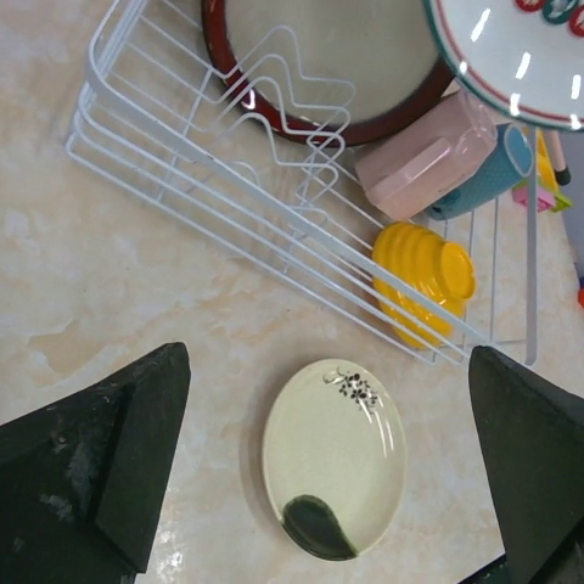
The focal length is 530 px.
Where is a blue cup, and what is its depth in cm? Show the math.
Position in the image: (504, 169)
Endpoints: (455, 216), (524, 138)
Size in pixels = sqrt((524 - 455)**2 + (216 - 138)**2) = 104 px
True size ~ 9.9 cm
Depth = focal length * true size / size in pixels = 530 * 9.9 / 104 = 50.5 cm
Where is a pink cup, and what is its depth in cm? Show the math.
Position in the image: (432, 155)
Endpoints: (410, 126), (453, 188)
Size in pixels = sqrt((453 - 410)**2 + (188 - 126)**2) = 75 px
True size ~ 6.6 cm
Depth = focal length * true size / size in pixels = 530 * 6.6 / 75 = 46.6 cm
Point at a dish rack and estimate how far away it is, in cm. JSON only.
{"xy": [275, 170], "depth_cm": 46.0}
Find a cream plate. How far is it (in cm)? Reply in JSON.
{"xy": [332, 438], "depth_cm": 42.8}
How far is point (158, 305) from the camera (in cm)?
35.9
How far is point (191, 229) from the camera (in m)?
0.391
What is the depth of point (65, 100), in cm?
34.9
